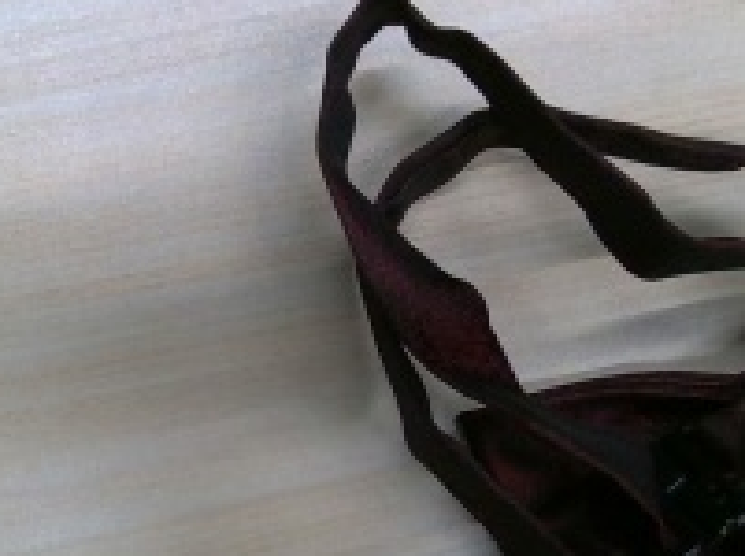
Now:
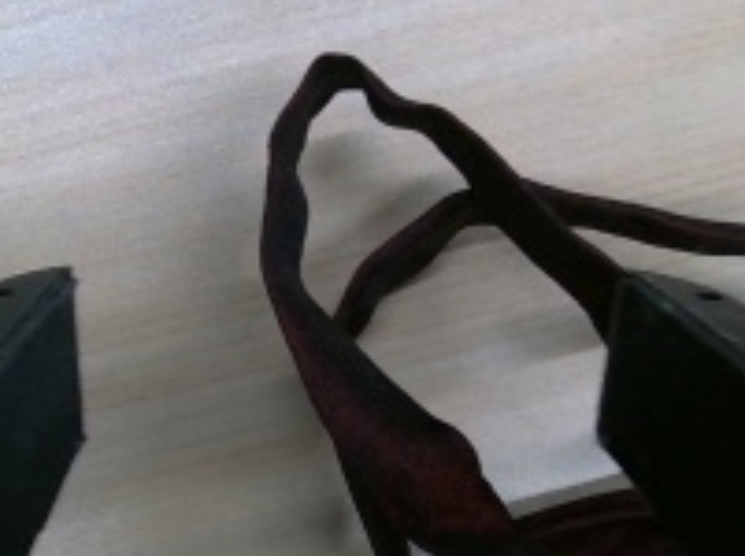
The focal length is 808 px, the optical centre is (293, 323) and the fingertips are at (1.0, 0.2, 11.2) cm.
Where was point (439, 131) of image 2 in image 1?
[467, 60]
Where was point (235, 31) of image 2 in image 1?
out of view
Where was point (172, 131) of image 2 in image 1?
[243, 58]
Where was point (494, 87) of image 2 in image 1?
[515, 35]
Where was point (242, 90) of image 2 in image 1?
[303, 28]
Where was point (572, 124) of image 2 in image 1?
[582, 68]
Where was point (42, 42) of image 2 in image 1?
out of view
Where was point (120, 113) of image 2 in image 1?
[201, 42]
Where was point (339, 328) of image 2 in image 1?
[381, 214]
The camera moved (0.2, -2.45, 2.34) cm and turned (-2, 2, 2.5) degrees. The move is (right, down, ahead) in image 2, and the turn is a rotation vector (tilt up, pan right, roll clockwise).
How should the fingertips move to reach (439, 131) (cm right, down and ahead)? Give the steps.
Same point in image 1: (467, 60)
Lens distortion: small
Without the rotation = (467, 60) rotated by (2, -2, -2.5) degrees = (427, 24)
Shift in y = 24 - 131 = -107 px
Pixels from centre = 24 - 323 = -299 px
Depth = (focal length * move down - pixels from centre * move ahead) / shift = (808 * (-2.45) - (-299) * 2.34) / (-107) = (-1979.6 - (-699.66)) / (-107) = -1279.94 / (-107) = 12.0 cm
Right of the camera = (x - centre x) * depth / focal length = (439 - 293) * 12.0 / 808 = 2.2 cm
Down from the camera = (y - centre y) * depth / focal length = (131 - 323) * 12.0 / 808 = -2.9 cm
From the fingertips = (right, down, depth) - fingertips = (2.2, -2.9, 12.0) - (1.0, 0.2, 11.2) = (1.2, -3.1, 0.8) cm
Would closing now pinch that exact spot? no
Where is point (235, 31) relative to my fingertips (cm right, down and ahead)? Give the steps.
Same point in image 1: out of view, so can't triangulate
Depth by eye: about 12.7 cm
Right of the camera = (x - centre x) * depth / focal length = (235 - 293) * 12.7 / 808 = -0.9 cm
Down from the camera = (y - centre y) * depth / focal length = (31 - 323) * 12.7 / 808 = -4.6 cm
From the fingertips = (right, down, depth) - fingertips = (-0.9, -4.6, 12.7) - (1.0, 0.2, 11.2) = (-1.9, -4.8, 1.5) cm
Would closing now pinch that exact spot? no
